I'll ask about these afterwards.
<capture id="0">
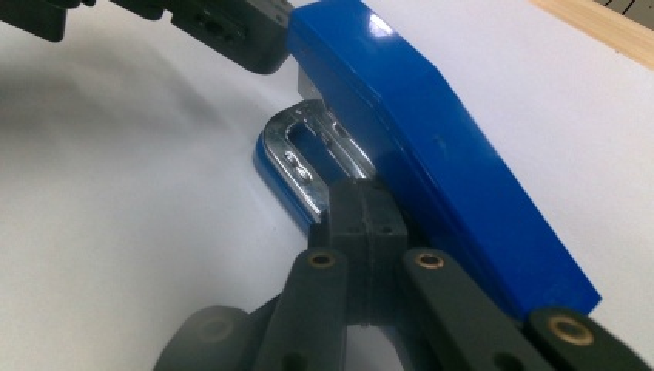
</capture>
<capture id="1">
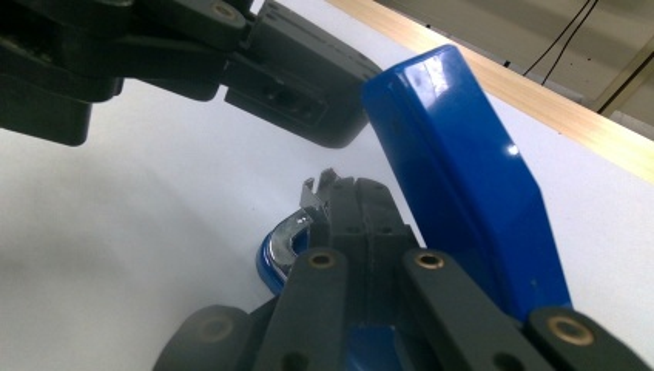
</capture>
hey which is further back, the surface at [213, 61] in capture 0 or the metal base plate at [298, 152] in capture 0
the surface at [213, 61] in capture 0
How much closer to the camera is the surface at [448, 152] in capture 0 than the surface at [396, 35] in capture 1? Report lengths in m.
0.259 meters
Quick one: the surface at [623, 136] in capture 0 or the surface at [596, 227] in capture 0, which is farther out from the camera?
the surface at [623, 136] in capture 0
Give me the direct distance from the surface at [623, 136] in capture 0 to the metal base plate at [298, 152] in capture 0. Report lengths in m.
around 0.160 meters
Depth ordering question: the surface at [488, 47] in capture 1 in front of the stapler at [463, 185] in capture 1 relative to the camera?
no
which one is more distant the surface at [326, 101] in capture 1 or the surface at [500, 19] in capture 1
the surface at [500, 19] in capture 1
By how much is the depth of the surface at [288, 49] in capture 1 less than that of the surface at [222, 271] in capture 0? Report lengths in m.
0.037 meters
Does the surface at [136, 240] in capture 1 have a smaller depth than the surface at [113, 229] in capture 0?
no
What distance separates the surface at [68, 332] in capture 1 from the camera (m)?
around 0.118 meters
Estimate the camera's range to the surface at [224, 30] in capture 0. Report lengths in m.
around 0.108 meters
